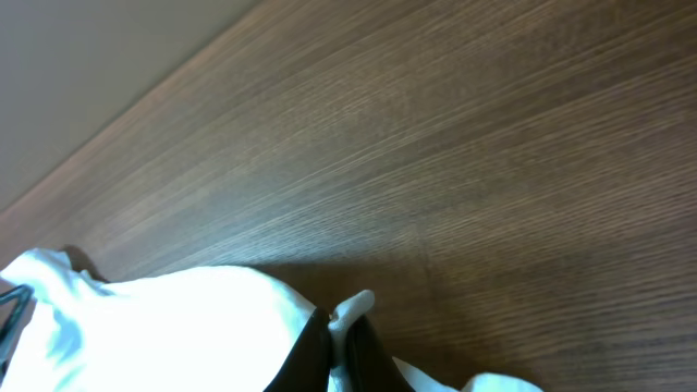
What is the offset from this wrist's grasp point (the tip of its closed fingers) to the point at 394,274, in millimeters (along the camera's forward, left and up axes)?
(162, -36, -23)

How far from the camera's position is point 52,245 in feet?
1.651

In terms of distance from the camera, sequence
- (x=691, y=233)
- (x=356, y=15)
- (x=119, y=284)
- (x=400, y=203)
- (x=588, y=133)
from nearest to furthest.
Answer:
(x=691, y=233) < (x=588, y=133) < (x=400, y=203) < (x=356, y=15) < (x=119, y=284)

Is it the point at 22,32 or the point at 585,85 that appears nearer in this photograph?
the point at 585,85

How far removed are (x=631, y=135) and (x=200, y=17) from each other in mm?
394

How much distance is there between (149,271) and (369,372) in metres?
0.399

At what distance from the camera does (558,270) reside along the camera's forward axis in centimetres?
20.9

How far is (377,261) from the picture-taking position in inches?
10.42

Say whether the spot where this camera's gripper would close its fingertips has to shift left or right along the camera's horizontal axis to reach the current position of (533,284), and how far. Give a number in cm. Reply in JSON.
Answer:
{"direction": "right", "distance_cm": 11.5}

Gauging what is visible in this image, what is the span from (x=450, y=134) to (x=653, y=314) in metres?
0.155

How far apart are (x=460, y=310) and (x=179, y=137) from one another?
0.347m

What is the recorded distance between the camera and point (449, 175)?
0.819 ft

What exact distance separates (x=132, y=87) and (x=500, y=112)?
0.429 meters

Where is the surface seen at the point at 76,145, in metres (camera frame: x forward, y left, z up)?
(0.509, 0.390, 0.072)

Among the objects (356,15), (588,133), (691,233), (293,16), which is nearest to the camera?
(691,233)

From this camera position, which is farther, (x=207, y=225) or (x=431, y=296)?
(x=207, y=225)

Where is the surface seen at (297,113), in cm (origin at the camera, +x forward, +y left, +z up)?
(32.5, 4.3, 7.5)

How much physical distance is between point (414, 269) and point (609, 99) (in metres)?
0.161

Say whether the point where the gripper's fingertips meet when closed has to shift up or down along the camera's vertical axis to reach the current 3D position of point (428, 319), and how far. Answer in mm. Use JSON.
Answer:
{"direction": "down", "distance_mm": 50}

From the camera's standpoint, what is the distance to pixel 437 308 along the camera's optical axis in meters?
0.238

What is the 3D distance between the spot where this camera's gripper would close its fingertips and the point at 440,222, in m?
0.167

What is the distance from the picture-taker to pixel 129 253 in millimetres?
414

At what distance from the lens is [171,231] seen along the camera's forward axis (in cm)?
38.3

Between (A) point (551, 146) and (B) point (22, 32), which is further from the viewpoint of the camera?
(B) point (22, 32)

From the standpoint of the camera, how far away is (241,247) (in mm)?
331

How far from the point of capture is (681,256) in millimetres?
184

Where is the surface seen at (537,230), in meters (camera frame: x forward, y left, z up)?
(0.218, -0.119, -0.022)
